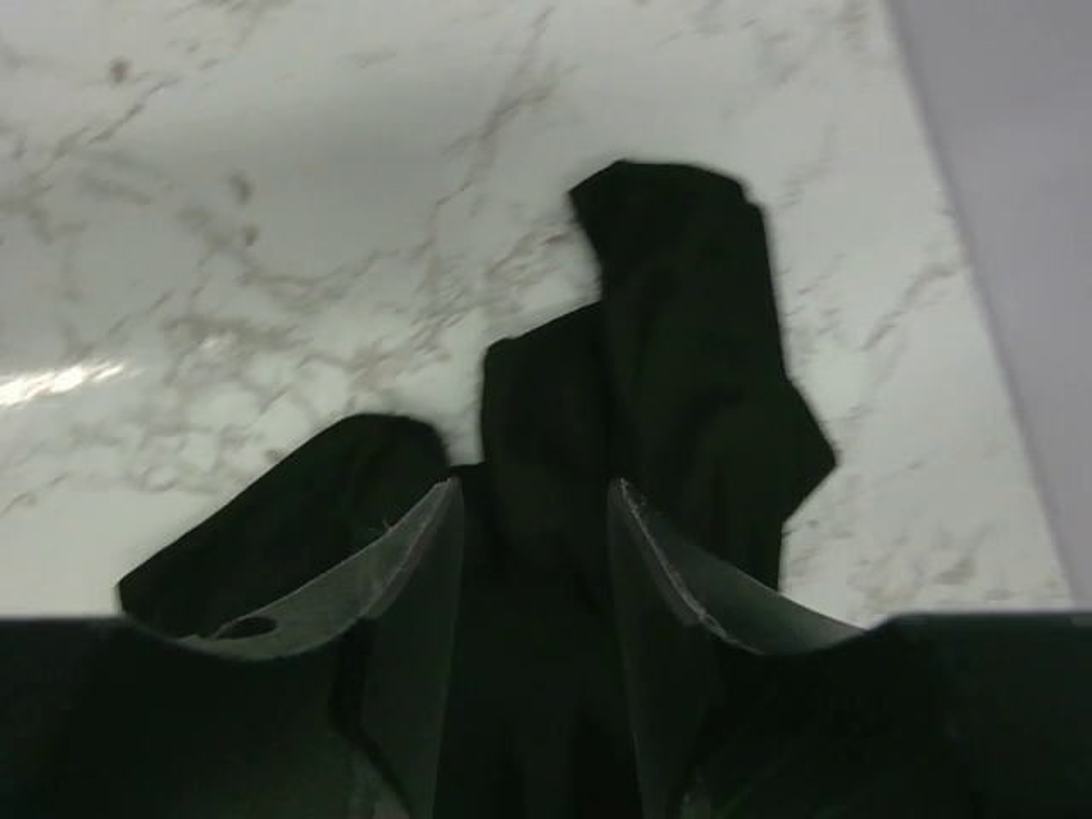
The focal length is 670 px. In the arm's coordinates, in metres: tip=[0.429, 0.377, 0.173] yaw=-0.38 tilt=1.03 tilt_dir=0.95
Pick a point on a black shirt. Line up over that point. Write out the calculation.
Black shirt: pixel (666, 342)
Where the gripper would land: (407, 498)
Offset right in the image ≈ 0.111 m
Offset up in the image ≈ 0.071 m
Image right, in the arm's axes = (cos(yaw), sin(yaw)) = (cos(-0.38), sin(-0.38)) = (0.929, -0.371)
Image up, in the arm's axes = (-sin(yaw), cos(yaw)) = (0.371, 0.929)
Move = offset right × image right + offset up × image up = 0.111 × (0.929, -0.371) + 0.071 × (0.371, 0.929) = (0.129, 0.025) m
Target = tip + move = (0.429, 0.377) + (0.129, 0.025) = (0.558, 0.402) m
Distance to move = √(0.129² + 0.025²) = 0.131 m
Already lined up (within 0.02 m)? 0.131 ≥ 0.02, so no
